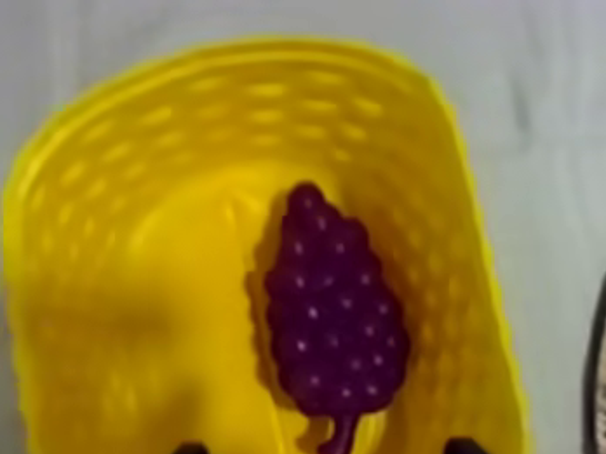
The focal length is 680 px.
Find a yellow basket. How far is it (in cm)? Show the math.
Position in the image: (74, 152)
Edge pixels: (19, 387), (496, 281)
Size in pixels = sqrt((496 - 19)^2 + (387 - 281)^2) = 489 px
Actual size ≈ 18.9 cm
Depth = focal length * actual size / size in pixels = 680 * 18.9 / 489 = 26.3 cm
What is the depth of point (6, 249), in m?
0.25
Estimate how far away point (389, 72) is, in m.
0.27
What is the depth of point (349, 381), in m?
0.31
